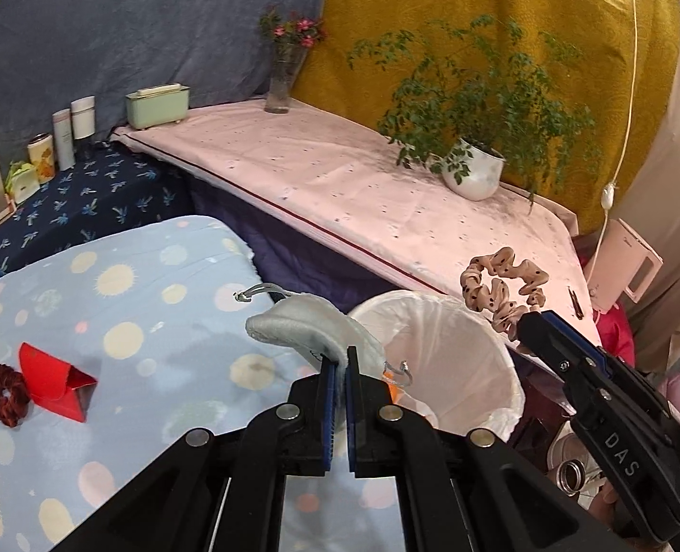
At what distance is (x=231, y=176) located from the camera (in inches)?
20.06

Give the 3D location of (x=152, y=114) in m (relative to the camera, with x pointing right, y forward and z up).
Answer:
(-0.548, 0.636, 0.473)

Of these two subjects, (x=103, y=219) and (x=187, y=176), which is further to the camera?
(x=187, y=176)

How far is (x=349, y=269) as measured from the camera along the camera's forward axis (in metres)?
0.667

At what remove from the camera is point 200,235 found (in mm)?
427

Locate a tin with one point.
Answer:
(64, 139)

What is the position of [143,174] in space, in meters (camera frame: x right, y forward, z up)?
(-0.503, 0.598, 0.262)

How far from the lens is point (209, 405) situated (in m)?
0.245

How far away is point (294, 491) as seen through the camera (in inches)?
8.08

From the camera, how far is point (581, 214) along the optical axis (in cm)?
69.6

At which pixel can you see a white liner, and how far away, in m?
(440, 345), 0.443 m

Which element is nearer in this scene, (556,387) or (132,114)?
(556,387)

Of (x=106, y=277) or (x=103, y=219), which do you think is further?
(x=103, y=219)

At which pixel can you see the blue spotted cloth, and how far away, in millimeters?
(148, 302), 312 millimeters

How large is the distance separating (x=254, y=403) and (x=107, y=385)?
0.543ft

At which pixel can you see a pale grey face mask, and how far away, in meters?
(291, 326), 0.123 meters

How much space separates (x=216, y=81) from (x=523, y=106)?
1.043m

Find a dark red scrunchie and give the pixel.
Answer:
(7, 393)

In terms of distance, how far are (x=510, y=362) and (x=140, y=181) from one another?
33.33 inches

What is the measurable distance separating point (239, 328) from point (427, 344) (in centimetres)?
29.3

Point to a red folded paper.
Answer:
(52, 384)

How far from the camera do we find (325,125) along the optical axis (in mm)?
928

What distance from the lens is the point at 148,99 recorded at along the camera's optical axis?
1.928 feet
